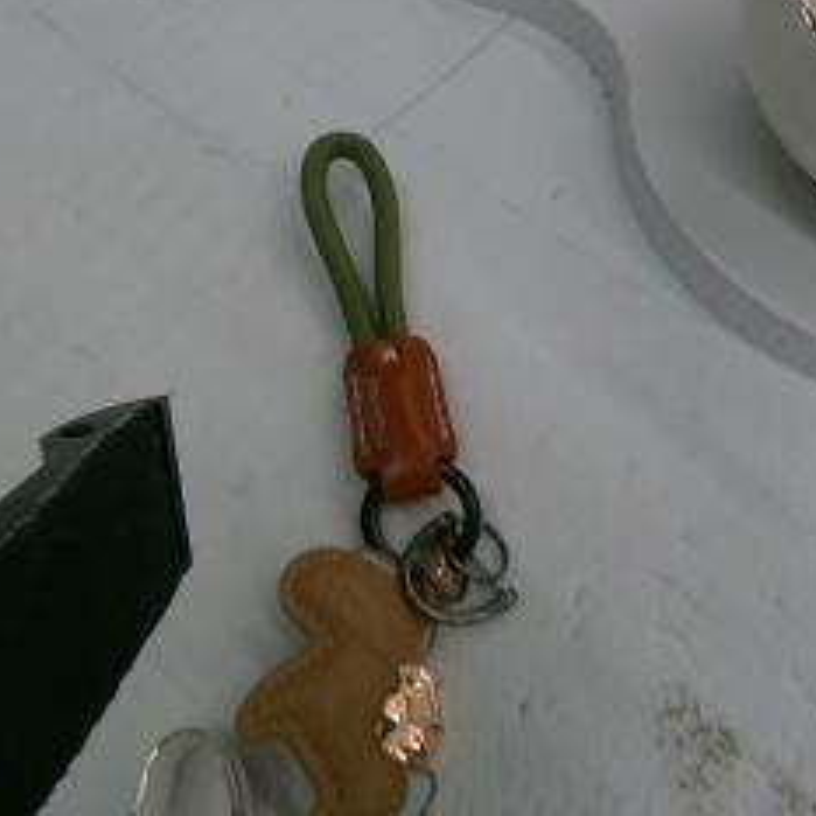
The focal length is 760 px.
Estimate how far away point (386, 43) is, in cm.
24.4
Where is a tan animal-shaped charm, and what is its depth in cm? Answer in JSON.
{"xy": [316, 702], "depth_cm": 14.5}
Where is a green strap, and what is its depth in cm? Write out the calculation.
Location: (337, 145)
Endpoints: (318, 244), (397, 228)
Apparent size = sqrt((397 - 318)^2 + (244 - 228)^2) = 81 px
Actual size: about 2.2 cm
Distance from the camera = focal length * actual size / apparent size = 760 * 2.2 / 81 = 20.6 cm
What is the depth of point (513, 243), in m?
0.210
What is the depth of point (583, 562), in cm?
17.2
